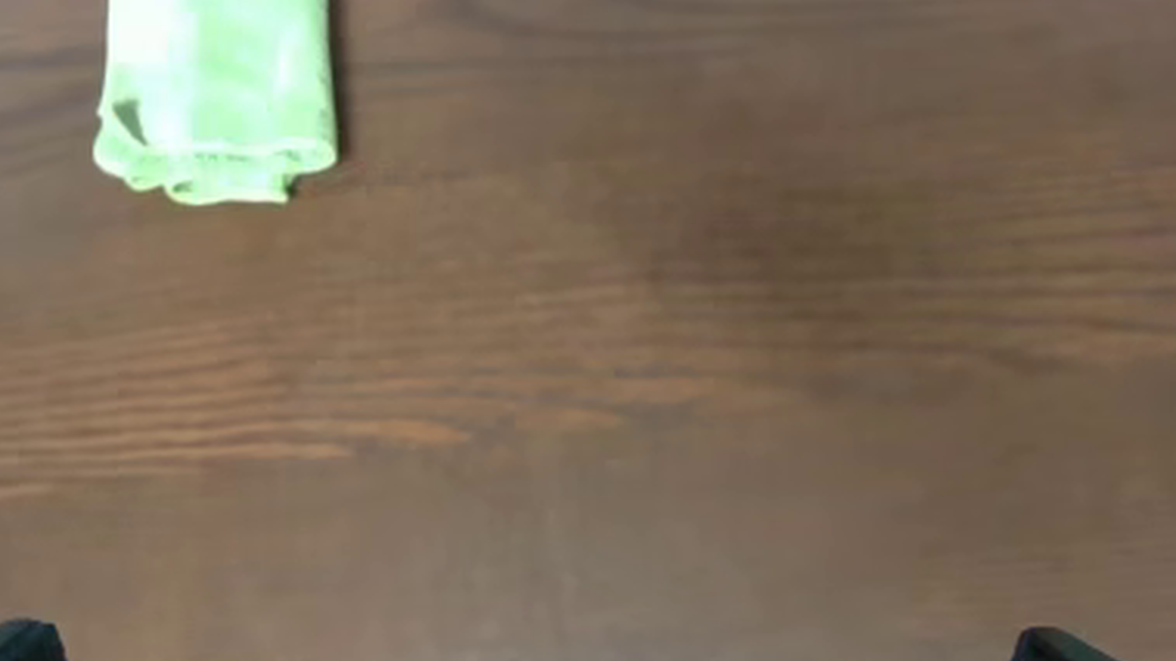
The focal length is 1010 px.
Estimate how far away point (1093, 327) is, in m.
0.452
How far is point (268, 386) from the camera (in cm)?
51.5
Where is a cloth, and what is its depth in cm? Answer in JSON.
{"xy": [215, 85], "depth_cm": 53.2}
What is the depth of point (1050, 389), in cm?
44.6
